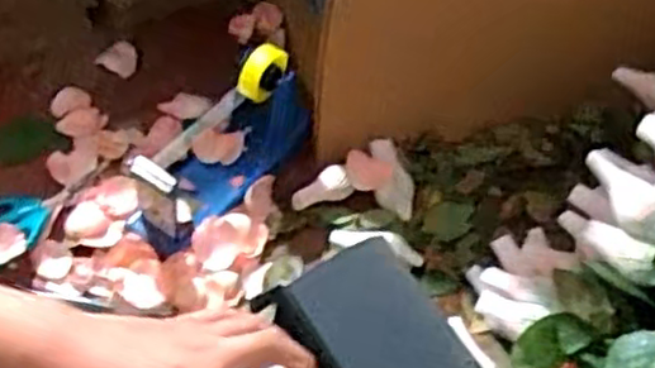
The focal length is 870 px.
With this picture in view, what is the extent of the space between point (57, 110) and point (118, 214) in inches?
5.70

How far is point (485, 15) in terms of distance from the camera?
0.823 m

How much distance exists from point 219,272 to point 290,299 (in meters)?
0.192

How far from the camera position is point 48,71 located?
2.885 feet

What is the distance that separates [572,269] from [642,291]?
7.1cm

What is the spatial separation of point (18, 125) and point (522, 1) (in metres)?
0.502

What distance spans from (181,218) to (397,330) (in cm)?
26.5

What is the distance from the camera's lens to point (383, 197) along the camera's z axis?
0.828 metres

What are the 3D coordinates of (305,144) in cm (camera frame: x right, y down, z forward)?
(-2.1, -3.7, 82.3)

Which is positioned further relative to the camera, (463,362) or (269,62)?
(269,62)

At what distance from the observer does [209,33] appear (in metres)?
0.970

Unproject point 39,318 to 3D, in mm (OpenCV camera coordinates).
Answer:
(-171, 79, 510)

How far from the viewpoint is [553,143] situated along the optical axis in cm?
89.3

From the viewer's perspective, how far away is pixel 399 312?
1.913 feet

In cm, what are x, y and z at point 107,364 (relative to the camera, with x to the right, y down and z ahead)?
(-13.0, 10.6, 50.8)

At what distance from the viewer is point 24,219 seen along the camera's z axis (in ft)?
2.554

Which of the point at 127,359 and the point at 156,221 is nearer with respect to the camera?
the point at 127,359

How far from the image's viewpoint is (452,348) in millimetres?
573

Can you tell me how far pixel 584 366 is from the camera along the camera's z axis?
0.650m

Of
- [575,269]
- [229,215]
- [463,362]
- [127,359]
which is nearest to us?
[127,359]

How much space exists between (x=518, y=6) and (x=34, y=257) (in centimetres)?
49.5

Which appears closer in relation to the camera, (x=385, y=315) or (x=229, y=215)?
(x=385, y=315)

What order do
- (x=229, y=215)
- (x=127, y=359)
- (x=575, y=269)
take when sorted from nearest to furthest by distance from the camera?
(x=127, y=359) → (x=575, y=269) → (x=229, y=215)
